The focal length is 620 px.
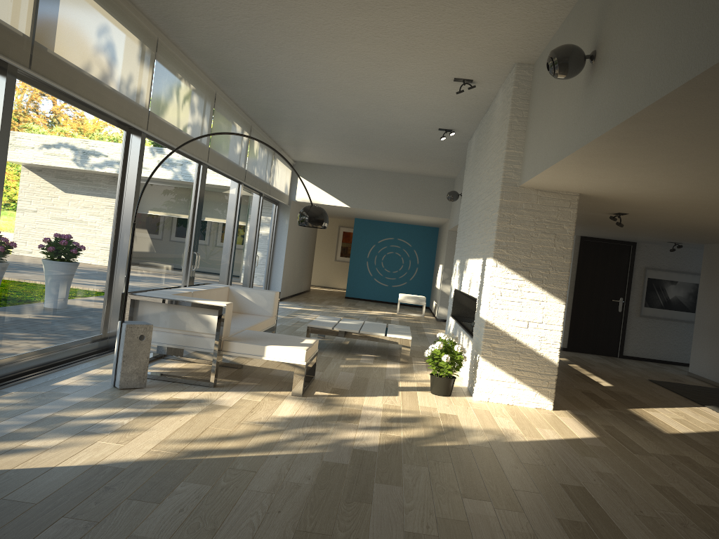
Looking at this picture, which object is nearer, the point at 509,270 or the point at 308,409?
the point at 308,409

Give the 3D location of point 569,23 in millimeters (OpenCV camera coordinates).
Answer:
(1476, -1677, 4386)

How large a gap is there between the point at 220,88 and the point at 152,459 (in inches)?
223

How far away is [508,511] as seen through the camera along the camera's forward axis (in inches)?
120

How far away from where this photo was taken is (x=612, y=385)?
24.2 ft

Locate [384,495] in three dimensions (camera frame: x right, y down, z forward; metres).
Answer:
(0.12, 1.15, 3.07)

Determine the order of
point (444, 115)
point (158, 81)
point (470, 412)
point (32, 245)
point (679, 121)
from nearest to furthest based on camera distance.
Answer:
1. point (679, 121)
2. point (32, 245)
3. point (470, 412)
4. point (158, 81)
5. point (444, 115)

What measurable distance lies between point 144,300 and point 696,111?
3.97 meters

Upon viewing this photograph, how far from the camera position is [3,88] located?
396 cm

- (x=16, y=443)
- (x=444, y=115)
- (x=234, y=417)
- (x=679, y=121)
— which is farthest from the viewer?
(x=444, y=115)

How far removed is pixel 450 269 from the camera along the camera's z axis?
13264 millimetres

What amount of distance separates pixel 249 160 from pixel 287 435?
6599mm

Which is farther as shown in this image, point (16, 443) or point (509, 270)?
point (509, 270)

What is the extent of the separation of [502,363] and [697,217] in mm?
2576

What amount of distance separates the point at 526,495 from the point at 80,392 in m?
2.98

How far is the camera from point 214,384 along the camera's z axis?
4.89 m

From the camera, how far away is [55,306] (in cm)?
494

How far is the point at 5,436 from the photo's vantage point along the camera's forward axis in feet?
10.7

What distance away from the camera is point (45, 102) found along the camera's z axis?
4.48 metres

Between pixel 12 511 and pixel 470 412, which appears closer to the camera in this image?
pixel 12 511

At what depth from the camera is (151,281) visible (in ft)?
21.6

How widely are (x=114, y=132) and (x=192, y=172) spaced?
1905mm

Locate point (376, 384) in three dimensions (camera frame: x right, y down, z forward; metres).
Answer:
(0.16, 1.14, 5.78)
